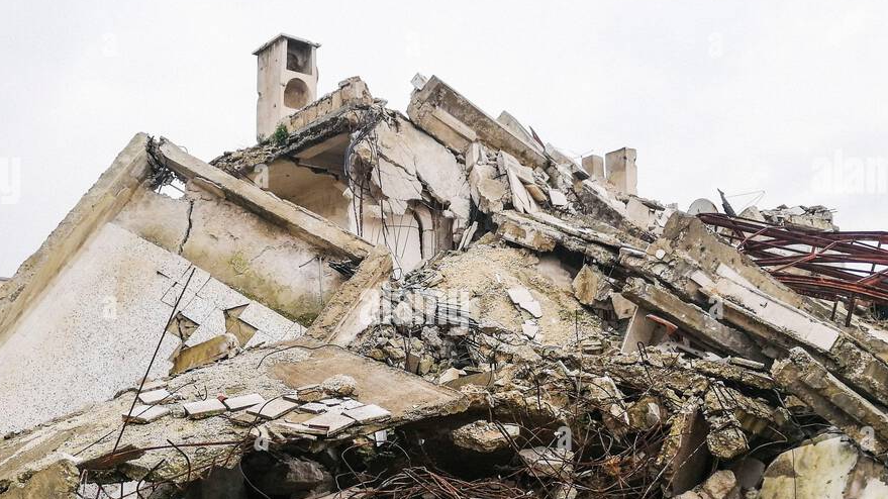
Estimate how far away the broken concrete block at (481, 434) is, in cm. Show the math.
Edge pixels: (451, 433), (517, 440)
Physical span ≈ 36.7 cm
Span in the image = √((517 - 451)² + (440 - 433)²) = 66 px
Focal length ≈ 840 px
Depth = focal length · physical span / span in the image = 840 · 36.7 / 66 = 467.1 cm
